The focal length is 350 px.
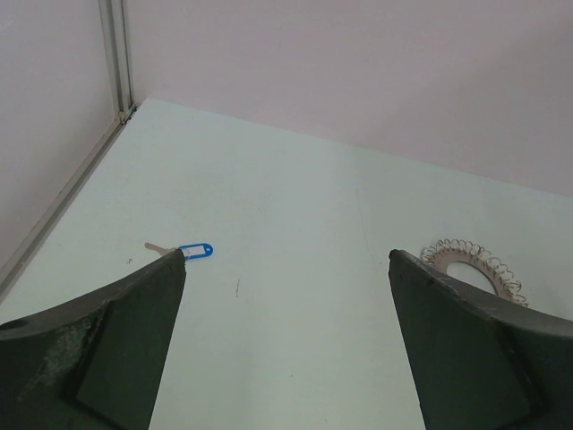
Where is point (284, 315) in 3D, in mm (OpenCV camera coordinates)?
(-7, 122, 437)

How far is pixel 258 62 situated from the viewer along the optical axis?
614 mm

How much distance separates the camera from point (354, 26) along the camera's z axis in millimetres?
563

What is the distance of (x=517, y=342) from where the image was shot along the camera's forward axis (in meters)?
0.066

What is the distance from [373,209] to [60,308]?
56.3 cm

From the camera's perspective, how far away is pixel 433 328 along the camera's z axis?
0.105 meters

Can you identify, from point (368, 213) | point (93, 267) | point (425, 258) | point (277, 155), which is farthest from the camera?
point (277, 155)

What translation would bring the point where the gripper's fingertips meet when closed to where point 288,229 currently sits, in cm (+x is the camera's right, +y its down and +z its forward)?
(0.0, 0.0, 38.6)

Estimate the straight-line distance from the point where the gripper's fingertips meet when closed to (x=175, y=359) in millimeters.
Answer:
286

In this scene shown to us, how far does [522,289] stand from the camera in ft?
1.833

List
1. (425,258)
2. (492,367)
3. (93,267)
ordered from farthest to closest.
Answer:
(425,258) > (93,267) > (492,367)

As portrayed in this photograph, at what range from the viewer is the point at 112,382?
89 millimetres

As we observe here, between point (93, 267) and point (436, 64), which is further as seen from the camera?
point (436, 64)

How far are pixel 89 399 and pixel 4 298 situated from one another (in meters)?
0.396

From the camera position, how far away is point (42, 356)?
64 millimetres

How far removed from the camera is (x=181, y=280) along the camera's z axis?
0.144m

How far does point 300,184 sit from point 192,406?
37.9 centimetres

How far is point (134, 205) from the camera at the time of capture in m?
0.498

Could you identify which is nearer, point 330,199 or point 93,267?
point 93,267

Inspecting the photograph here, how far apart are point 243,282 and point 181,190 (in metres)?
0.185

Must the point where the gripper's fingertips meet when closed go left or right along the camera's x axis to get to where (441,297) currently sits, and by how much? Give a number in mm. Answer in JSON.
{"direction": "right", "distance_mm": 45}

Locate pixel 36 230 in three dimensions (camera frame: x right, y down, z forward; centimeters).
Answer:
(-34.5, 1.7, 47.2)

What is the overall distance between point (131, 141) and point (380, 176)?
45.4 centimetres

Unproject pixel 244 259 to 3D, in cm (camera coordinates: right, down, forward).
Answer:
(-6.1, 5.7, 48.1)

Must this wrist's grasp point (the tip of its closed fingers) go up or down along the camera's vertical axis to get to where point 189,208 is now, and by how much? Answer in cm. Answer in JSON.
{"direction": "up", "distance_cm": 3.2}

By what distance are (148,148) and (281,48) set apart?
282 millimetres

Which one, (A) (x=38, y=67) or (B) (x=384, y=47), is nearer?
(A) (x=38, y=67)
